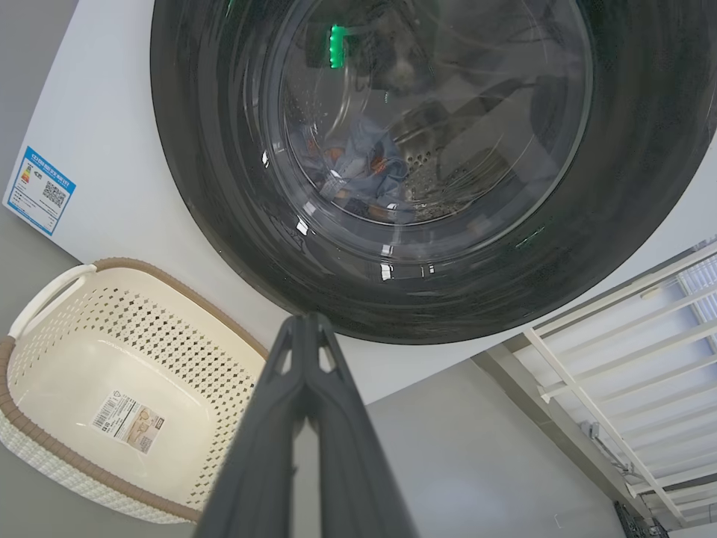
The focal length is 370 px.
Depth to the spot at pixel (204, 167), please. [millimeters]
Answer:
Around 334 millimeters.
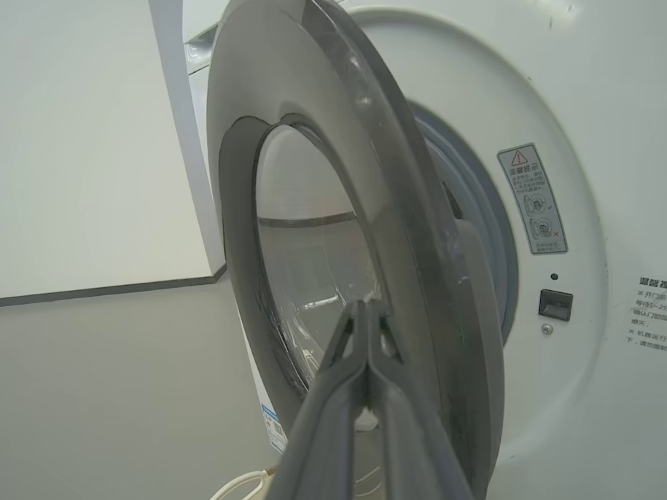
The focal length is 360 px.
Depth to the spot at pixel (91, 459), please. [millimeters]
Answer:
Around 740 millimeters.
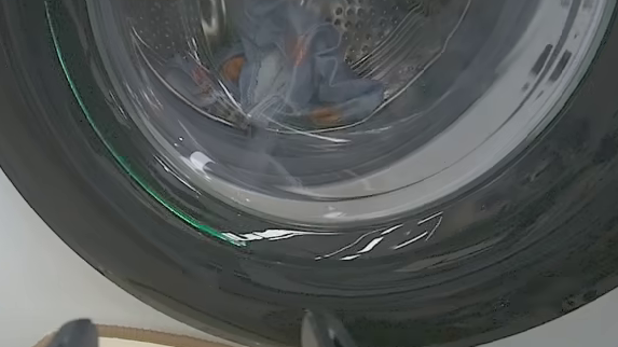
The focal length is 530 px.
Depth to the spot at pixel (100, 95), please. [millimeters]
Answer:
Around 349 millimeters.
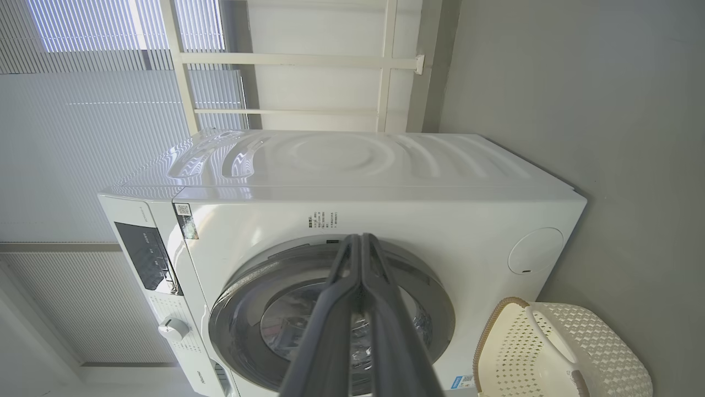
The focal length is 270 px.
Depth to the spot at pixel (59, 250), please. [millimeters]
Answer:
Around 1440 millimeters.
